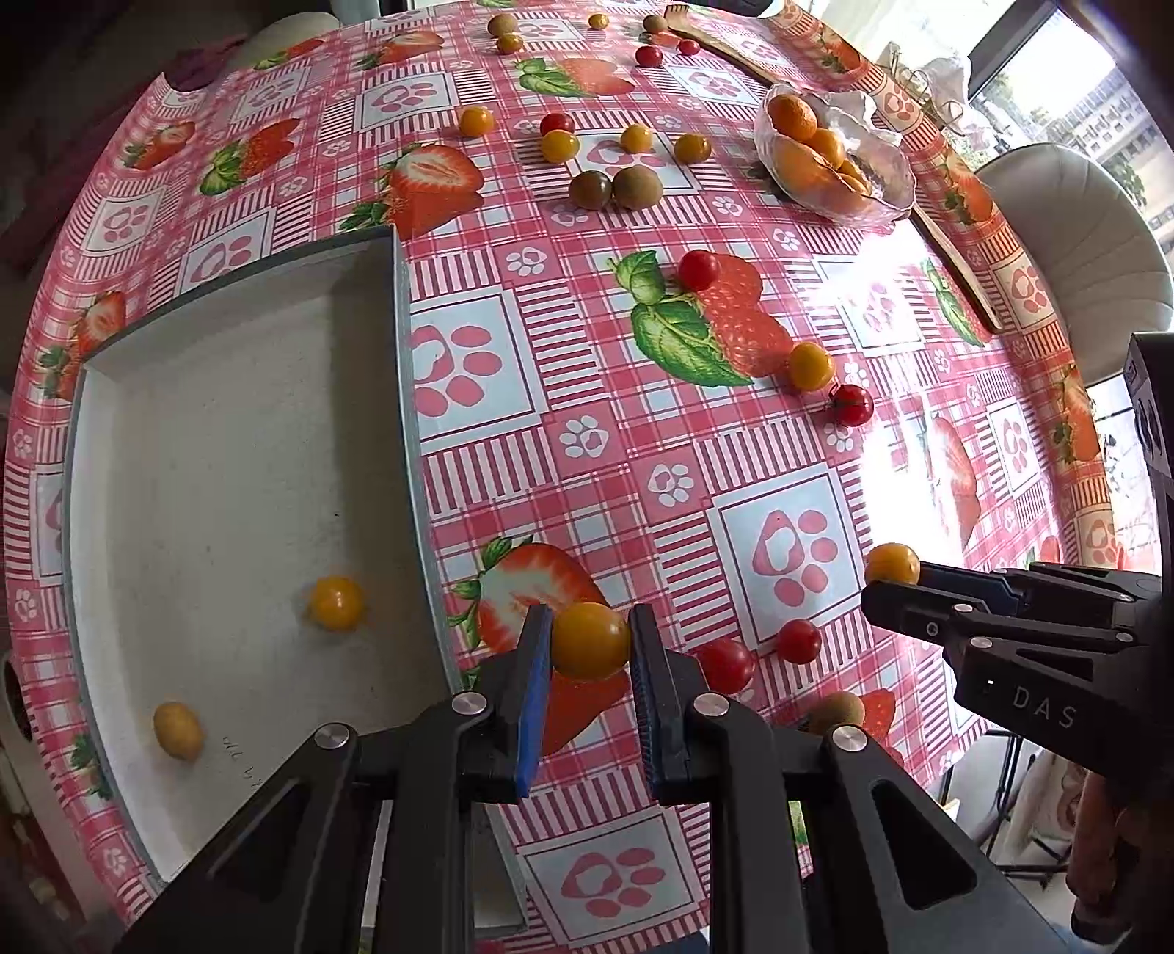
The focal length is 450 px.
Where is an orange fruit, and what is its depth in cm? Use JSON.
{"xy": [833, 153], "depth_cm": 21.9}
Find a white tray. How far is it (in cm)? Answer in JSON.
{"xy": [238, 465], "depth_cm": 15.7}
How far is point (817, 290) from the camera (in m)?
0.222
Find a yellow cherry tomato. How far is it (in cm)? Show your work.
Pixel: (588, 634)
Edges: (590, 602), (590, 680)
Apparent size = 680 - 602 = 78 px
Physical size ~ 2.1 cm
Depth = focal length * physical size / apparent size = 450 * 2.1 / 78 = 12.1 cm
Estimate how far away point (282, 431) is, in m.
0.163
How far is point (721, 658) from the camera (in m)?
0.165
